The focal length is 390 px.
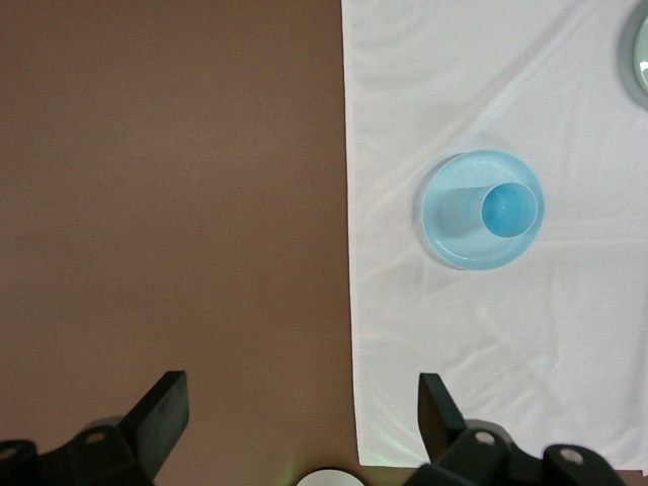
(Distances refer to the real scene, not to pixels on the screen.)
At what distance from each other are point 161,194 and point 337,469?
0.57 meters

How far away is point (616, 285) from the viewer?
62.5cm

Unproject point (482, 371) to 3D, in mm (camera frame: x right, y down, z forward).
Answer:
(264, 210, 663)

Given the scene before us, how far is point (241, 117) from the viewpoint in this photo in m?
0.60

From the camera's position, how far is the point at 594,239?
613 mm

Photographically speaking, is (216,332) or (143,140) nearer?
(143,140)

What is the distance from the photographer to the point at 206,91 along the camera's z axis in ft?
1.94

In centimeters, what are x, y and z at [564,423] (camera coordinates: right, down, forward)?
(41.3, 30.7, 67.7)

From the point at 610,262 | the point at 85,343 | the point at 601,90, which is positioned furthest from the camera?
the point at 85,343

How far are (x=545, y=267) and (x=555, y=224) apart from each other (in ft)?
0.23

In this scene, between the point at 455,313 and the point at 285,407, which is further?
the point at 285,407

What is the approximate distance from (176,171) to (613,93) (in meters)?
0.67

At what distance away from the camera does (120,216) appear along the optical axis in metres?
0.64

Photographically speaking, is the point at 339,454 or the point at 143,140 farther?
the point at 339,454

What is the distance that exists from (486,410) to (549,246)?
0.30m

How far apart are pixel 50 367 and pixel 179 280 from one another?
297 millimetres

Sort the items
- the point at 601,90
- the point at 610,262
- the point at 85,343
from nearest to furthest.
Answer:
the point at 601,90 → the point at 610,262 → the point at 85,343

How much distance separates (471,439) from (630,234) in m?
0.67

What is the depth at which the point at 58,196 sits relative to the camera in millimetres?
632

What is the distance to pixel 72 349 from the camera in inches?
26.95

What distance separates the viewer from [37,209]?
63.7cm

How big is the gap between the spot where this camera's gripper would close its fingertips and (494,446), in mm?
83

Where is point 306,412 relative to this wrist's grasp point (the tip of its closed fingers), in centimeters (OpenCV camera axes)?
(-2.7, 23.0, 52.7)

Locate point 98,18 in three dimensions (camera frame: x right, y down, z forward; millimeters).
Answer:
(-339, -340, 577)

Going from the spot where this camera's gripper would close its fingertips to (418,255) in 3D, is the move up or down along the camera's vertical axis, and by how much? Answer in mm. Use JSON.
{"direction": "up", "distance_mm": 49}

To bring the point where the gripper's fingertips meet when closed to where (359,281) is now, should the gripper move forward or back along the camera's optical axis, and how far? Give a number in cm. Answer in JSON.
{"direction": "forward", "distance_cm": 47.6}

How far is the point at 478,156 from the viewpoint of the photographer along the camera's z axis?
0.59 m
